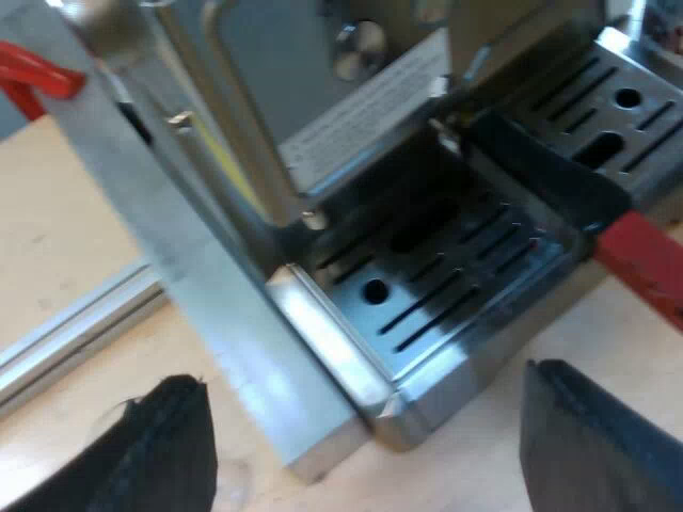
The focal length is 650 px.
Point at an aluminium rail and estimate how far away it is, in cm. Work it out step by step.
Pixel: (64, 336)
Edge pixels: (58, 316), (86, 357)
Apparent size = √((86 − 58)² + (357 − 316)²) = 50 px
True size ≈ 3.6 cm
Distance from the camera = focal length × true size / apparent size = 650 × 3.6 / 50 = 46.8 cm
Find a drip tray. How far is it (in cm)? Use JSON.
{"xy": [428, 288], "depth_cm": 39.7}
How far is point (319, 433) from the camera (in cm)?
37.1
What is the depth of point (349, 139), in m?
0.216
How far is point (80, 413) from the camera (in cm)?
46.6
